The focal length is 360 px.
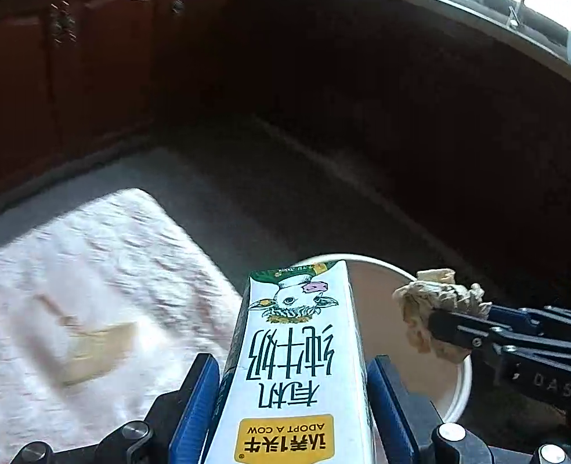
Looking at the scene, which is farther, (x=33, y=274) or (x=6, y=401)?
(x=33, y=274)

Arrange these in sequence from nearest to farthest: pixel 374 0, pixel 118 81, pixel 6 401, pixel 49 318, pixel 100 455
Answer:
1. pixel 100 455
2. pixel 6 401
3. pixel 49 318
4. pixel 374 0
5. pixel 118 81

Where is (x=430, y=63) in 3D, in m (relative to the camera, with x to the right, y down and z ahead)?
(0.428, -0.525, 0.940)

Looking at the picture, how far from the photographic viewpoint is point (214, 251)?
1063 millimetres

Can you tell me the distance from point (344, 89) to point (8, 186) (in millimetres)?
1243

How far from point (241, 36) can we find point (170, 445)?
1592 mm

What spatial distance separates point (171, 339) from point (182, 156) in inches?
49.29

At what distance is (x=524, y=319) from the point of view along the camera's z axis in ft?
0.59

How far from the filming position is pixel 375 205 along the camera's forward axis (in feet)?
4.42

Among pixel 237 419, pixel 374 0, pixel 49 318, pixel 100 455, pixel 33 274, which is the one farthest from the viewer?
pixel 374 0

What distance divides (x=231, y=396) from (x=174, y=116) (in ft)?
4.89

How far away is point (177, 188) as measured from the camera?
1253mm

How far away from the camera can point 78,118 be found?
107.6 centimetres

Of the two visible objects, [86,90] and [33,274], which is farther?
[86,90]

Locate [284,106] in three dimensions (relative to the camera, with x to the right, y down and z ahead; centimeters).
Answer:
(-0.5, -53.3, 145.2)

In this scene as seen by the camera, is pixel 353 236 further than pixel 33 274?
Yes

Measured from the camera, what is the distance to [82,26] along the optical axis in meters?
0.88

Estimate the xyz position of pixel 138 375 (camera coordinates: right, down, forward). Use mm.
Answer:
(-108, 101, 230)

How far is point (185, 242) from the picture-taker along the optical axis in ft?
1.07

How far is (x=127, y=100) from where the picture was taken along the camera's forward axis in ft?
3.90

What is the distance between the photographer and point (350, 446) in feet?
0.23

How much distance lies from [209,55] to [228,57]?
0.10 m

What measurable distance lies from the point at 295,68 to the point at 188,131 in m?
0.54
